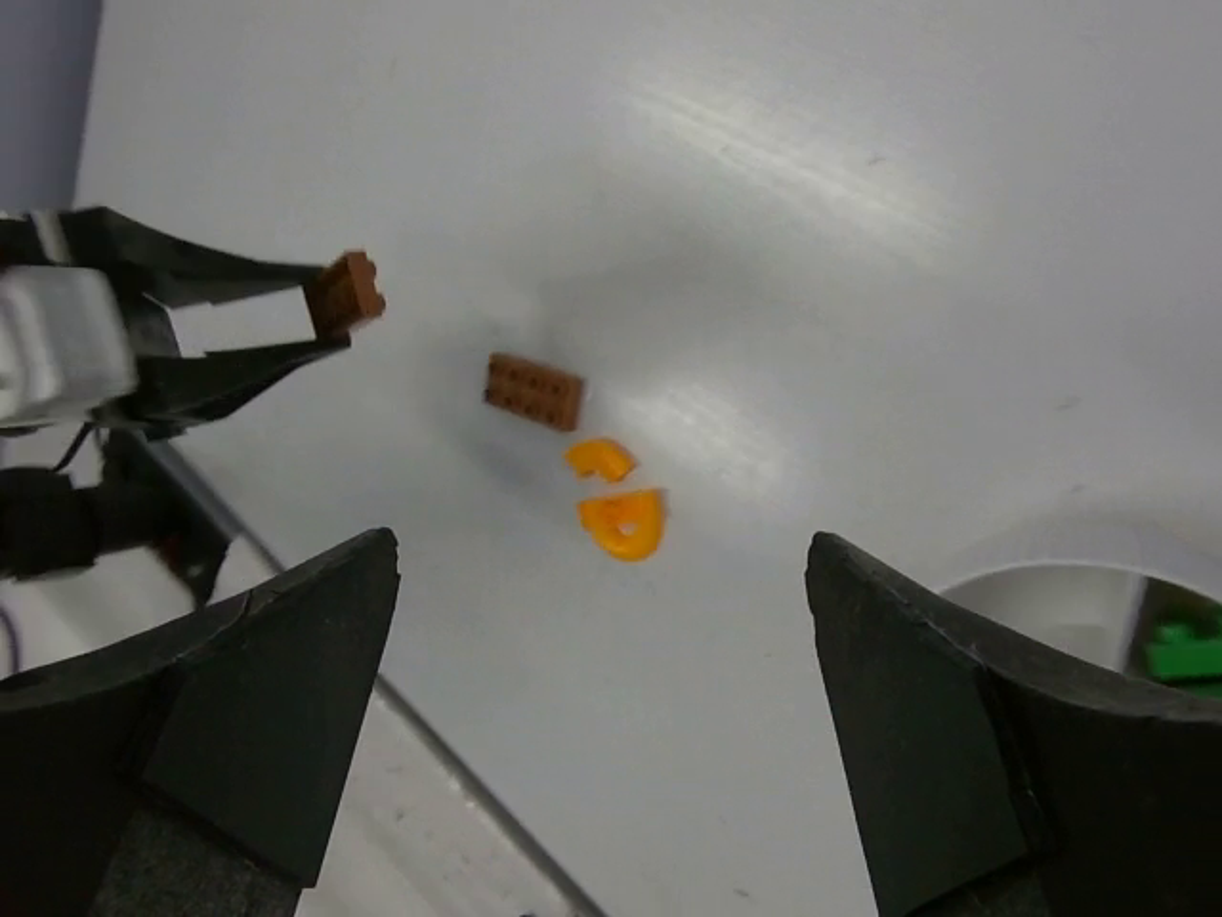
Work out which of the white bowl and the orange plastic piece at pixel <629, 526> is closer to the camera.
The white bowl
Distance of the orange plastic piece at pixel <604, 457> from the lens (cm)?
Around 42.0 centimetres
